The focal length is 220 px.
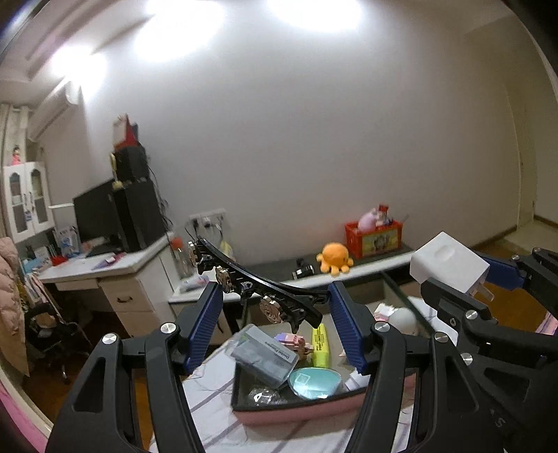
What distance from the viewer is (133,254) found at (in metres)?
0.966

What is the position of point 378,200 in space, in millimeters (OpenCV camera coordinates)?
(701, -195, 1313)

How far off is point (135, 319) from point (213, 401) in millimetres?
952

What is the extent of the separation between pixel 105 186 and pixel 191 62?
98.2cm

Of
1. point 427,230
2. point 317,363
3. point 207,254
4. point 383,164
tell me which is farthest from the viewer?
point 427,230

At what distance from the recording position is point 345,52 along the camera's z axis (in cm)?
102.6

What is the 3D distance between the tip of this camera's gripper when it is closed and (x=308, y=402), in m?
0.162

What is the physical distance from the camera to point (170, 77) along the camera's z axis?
1.039m

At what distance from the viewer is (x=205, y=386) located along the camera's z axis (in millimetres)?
253

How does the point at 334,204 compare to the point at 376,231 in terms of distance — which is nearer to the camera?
the point at 376,231

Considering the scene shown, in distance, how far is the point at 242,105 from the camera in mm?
1125

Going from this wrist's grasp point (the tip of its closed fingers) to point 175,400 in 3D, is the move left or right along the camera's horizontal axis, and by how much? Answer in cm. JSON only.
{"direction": "left", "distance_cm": 2.6}

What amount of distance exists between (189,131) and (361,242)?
4.016 ft

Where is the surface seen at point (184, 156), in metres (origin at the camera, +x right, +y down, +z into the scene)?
(-0.549, -0.451, 1.194)

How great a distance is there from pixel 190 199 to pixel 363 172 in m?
1.111

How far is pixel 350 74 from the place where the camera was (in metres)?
1.077

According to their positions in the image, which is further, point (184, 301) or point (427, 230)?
point (427, 230)

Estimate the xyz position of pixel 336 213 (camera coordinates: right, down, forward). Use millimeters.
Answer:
(399, -99, 1327)

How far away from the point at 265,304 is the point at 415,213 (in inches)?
64.60

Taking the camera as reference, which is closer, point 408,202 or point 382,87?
point 382,87

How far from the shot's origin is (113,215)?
1100mm

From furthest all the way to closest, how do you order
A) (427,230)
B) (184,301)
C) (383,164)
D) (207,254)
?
(427,230) > (383,164) > (184,301) > (207,254)

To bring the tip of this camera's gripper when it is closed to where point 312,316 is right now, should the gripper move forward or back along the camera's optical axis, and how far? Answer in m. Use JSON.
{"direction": "back", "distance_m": 0.029}

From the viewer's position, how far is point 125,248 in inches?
38.95

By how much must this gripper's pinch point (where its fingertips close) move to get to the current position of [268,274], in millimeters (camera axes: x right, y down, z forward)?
(-30, 227, 1089)

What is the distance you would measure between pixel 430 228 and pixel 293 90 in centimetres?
143.6

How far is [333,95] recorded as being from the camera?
1.121 m
